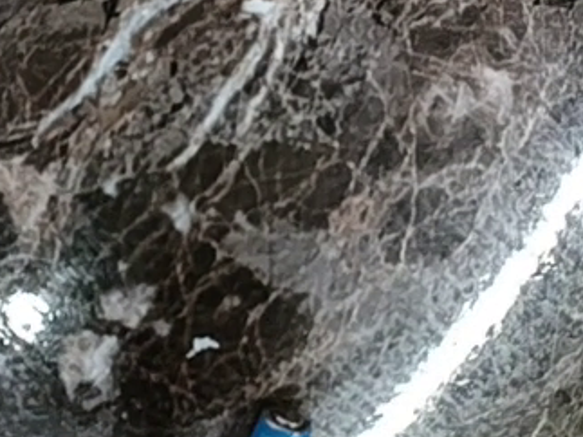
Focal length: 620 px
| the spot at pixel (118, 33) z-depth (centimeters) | 10.3 |
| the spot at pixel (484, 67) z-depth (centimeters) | 11.3 |
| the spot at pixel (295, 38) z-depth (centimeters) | 10.7 |
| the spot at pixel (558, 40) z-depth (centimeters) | 11.4 |
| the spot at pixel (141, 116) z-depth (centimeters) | 10.6 |
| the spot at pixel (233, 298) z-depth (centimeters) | 11.4 |
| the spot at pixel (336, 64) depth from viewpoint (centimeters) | 10.9 |
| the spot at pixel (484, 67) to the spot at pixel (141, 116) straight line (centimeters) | 6.5 |
